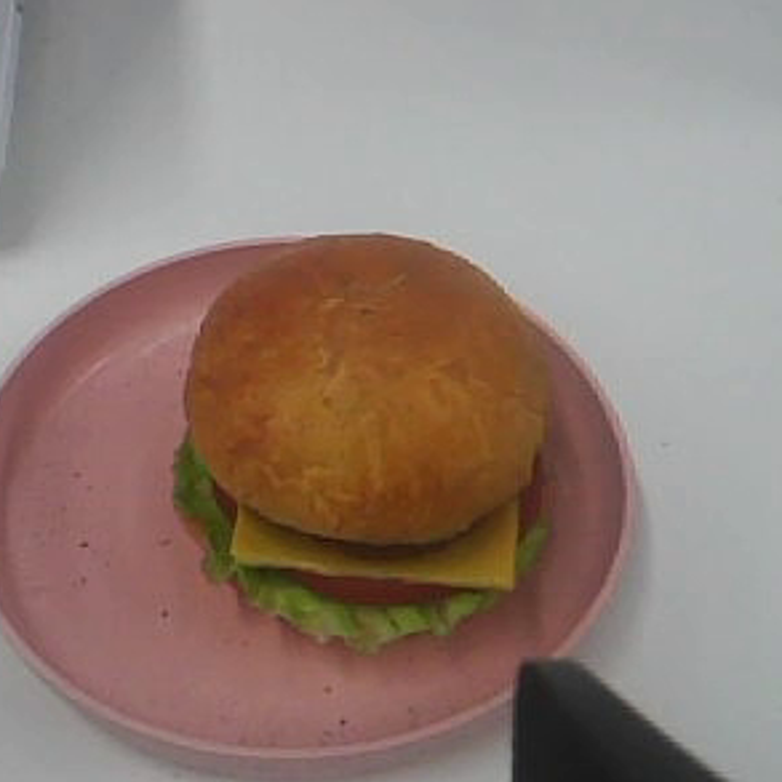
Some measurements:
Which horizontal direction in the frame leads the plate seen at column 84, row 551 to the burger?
right
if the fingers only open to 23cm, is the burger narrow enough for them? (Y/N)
Y.
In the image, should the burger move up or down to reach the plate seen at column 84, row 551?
down
